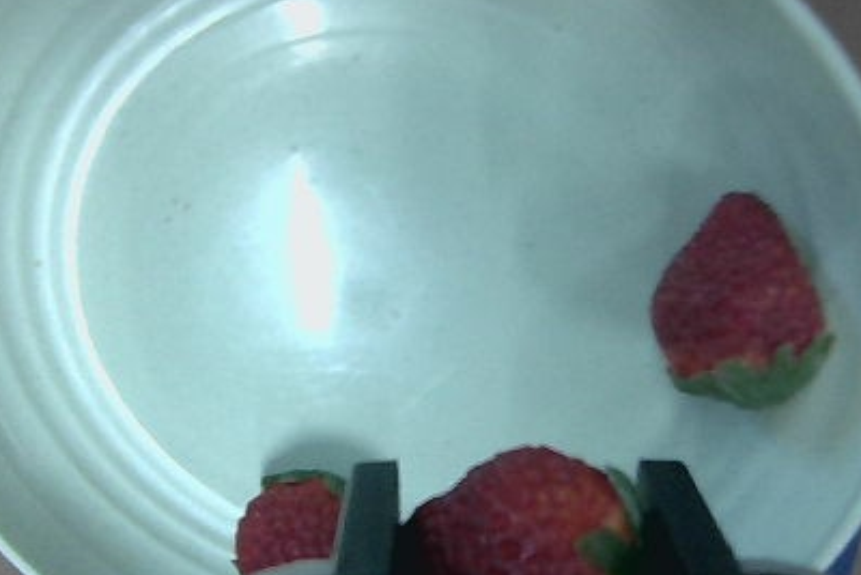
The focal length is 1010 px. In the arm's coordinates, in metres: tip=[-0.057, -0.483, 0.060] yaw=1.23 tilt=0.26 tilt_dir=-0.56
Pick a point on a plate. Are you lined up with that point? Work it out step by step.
Plate: at (306, 145)
Where the gripper would land: (522, 523)
Gap right in the image: about -0.042 m
Gap up in the image: about 0.044 m
Image right, in the arm's axes = (cos(yaw), sin(yaw)) = (cos(1.23), sin(1.23)) = (0.334, 0.942)
Image up, in the arm's axes = (-sin(yaw), cos(yaw)) = (-0.942, 0.334)
Move = gap right * image right + gap up * image up = -0.042 * (0.334, 0.942) + 0.044 * (-0.942, 0.334) = (-0.055, -0.025) m
Goal = tip + move = (-0.057, -0.483) + (-0.055, -0.025) = (-0.112, -0.508) m
Distance to move = sqrt((-0.055)^2 + (-0.025)^2) = 0.060 m
Lined up (within 0.02 m)? 0.060 >= 0.02, so no
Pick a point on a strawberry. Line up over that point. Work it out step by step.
Strawberry: at (741, 332)
Where the gripper would land: (522, 523)
Gap right in the image: about 0.038 m
Gap up in the image: about 0.019 m
Image right, in the arm's axes = (cos(yaw), sin(yaw)) = (cos(1.23), sin(1.23)) = (0.334, 0.942)
Image up, in the arm's axes = (-sin(yaw), cos(yaw)) = (-0.942, 0.334)
Move = gap right * image right + gap up * image up = 0.038 * (0.334, 0.942) + 0.019 * (-0.942, 0.334) = (-0.005, 0.042) m
Goal = tip + move = (-0.057, -0.483) + (-0.005, 0.042) = (-0.062, -0.441) m
Distance to move = sqrt((-0.005)^2 + 0.042^2) = 0.042 m
Lined up to begin with (within 0.02 m)? 0.042 >= 0.02, so no
